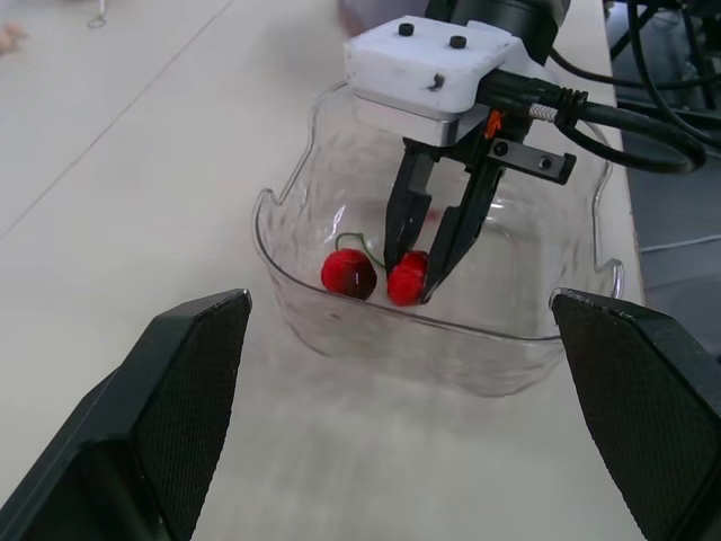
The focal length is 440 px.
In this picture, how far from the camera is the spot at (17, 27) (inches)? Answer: 16.9in
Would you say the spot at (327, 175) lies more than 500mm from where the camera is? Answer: no
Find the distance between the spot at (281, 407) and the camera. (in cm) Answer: 21.2cm
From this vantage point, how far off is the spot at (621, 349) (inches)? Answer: 3.0in
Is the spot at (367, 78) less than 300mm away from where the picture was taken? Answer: yes
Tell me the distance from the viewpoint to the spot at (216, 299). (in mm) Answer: 87mm
